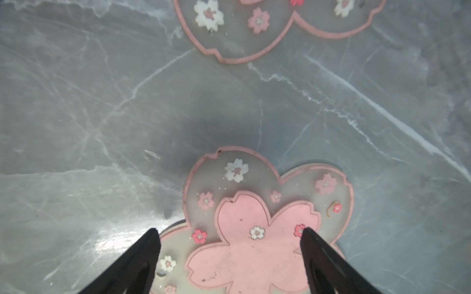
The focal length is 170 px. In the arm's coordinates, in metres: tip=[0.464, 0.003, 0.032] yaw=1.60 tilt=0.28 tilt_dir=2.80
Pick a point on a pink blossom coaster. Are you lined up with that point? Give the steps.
Pink blossom coaster: pixel (233, 250)
Spot straight below the gripper: (225, 217)
Offset right in the image: about 0.005 m
Offset up in the image: about -0.025 m
Image right, in the arm's axes = (cos(yaw), sin(yaw)) = (cos(1.60), sin(1.60)) = (-0.029, 1.000)
Image up, in the arm's axes = (-sin(yaw), cos(yaw)) = (-1.000, -0.029)
Move = offset right * image right + offset up * image up = 0.005 * (-0.029, 1.000) + (-0.025) * (-1.000, -0.029) = (0.025, 0.006) m
Goal = tip + move = (0.464, 0.003) + (0.025, 0.006) = (0.489, 0.009) m
Length of the move = sqrt(0.025^2 + 0.006^2) = 0.026 m
Lined up (within 0.02 m)? 0.026 >= 0.02, so no
